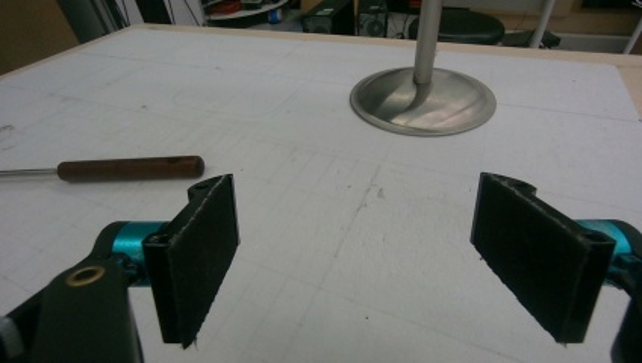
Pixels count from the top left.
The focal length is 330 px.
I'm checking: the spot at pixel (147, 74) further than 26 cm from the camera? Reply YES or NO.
YES.
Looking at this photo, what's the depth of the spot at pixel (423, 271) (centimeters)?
19.3 cm.
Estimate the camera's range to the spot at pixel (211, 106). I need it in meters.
0.372 m.
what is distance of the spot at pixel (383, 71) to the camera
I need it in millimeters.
389 mm.
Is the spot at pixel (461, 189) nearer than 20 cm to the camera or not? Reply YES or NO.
NO.
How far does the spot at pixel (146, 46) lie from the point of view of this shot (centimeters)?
56.7 cm.
